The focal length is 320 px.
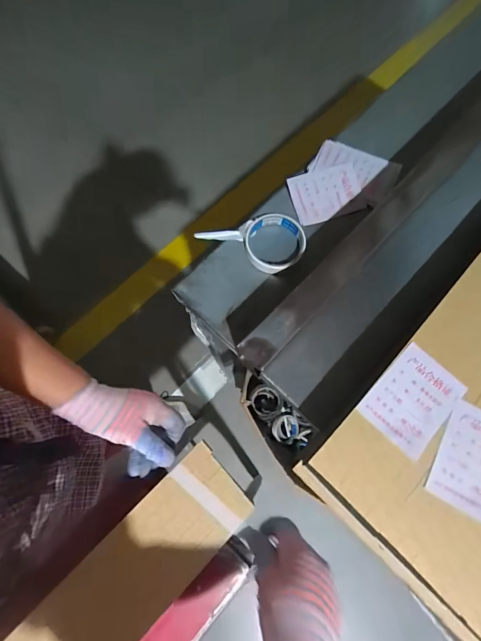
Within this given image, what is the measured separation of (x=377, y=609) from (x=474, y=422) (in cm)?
122.5

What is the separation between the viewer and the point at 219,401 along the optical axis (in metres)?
1.238

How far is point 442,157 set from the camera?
421mm

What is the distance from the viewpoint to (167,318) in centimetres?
126.7

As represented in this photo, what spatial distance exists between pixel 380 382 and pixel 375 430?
5.2cm

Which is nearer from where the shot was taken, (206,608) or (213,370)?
(206,608)

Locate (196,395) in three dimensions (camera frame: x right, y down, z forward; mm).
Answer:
(-170, 291, 1246)

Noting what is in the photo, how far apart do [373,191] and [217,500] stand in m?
0.479

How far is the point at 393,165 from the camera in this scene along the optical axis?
50.0cm

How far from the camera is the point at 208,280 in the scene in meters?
0.461

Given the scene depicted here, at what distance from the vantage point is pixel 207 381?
1.243 m

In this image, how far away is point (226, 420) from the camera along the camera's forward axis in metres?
1.257

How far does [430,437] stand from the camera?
0.336m

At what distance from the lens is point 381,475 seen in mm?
331

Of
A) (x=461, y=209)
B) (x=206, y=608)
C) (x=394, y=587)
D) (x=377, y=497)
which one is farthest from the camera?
(x=394, y=587)

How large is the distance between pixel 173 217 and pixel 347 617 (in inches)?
70.91

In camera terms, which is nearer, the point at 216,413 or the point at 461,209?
the point at 461,209

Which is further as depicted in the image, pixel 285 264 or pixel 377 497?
pixel 285 264

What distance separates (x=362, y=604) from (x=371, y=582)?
0.258 ft

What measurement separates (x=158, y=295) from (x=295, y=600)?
3.852ft

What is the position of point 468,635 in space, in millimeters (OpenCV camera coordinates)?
(217, 300, 304)

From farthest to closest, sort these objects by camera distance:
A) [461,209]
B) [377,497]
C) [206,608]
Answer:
[461,209]
[206,608]
[377,497]

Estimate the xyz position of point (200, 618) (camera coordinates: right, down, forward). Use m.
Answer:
(-0.046, 0.339, 0.363)
